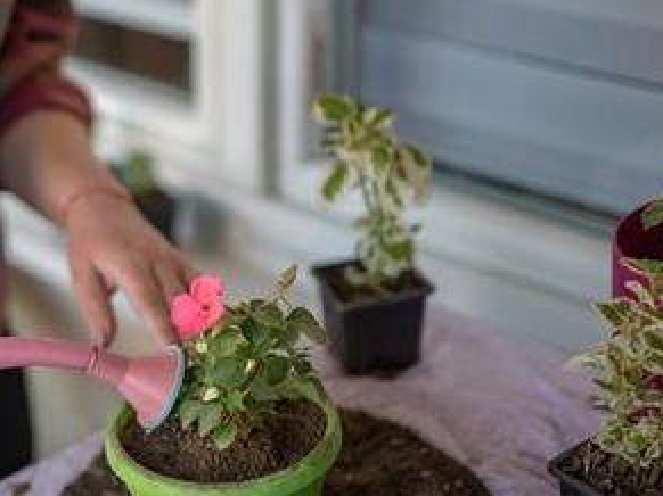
how far is the potted flowering plant seen at (383, 240) from the black nursery pot seen at (372, 321) in real life
In metres, please.
Answer:
0.07
Depth of the black nursery pot seen at (372, 321) from the viewer in metres?
Answer:
1.75
What distance separates pixel (470, 378) from pixel (561, 42) in metres?
Answer:
0.35
Is pixel (96, 215) out past 1m from the camera?
Answer:
Yes.
Please compare pixel (434, 96) and the potted flowering plant seen at (383, 240) and say which is nearer to the camera.
Answer:
potted flowering plant seen at (383, 240)
Along the viewing direction, how far away is pixel (561, 42) in metres?
Answer:
1.97
How far is pixel (470, 378) from me, looking through this camera in metres?
Answer:
1.77
In the actual world, pixel (434, 96) is how far from pixel (96, 215) in metres?
Answer:
0.51
